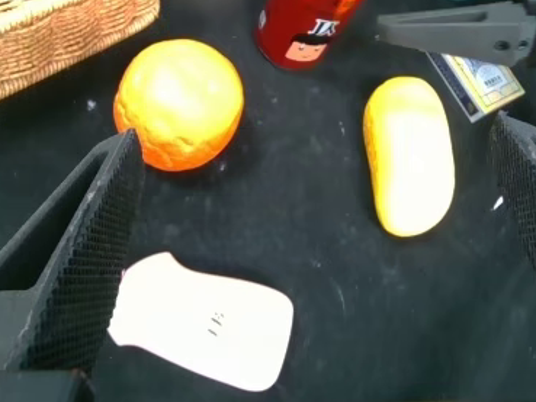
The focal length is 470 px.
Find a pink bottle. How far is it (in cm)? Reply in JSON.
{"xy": [208, 320], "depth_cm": 24.3}
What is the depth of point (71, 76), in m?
0.298
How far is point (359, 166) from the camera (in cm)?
35.0
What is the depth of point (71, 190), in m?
0.095
